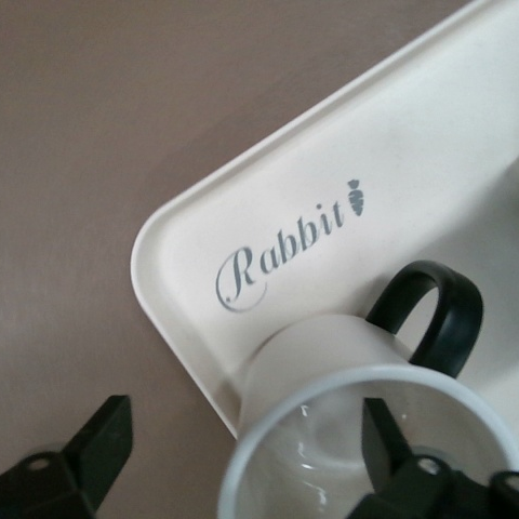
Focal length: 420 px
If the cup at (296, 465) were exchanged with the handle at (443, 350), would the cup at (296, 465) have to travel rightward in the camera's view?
Yes.
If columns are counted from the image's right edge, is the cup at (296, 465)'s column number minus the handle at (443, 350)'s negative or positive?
Positive.
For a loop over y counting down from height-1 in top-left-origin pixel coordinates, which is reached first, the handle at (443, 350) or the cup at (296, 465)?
The cup.
